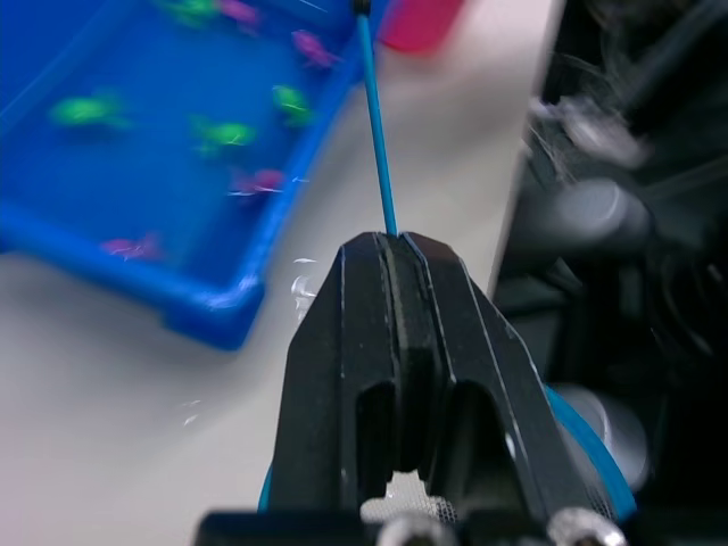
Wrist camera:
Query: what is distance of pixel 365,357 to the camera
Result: 5.8 cm
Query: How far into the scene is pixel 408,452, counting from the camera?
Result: 6.5 cm
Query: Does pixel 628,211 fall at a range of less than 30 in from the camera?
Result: yes
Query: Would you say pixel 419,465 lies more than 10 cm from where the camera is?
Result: no
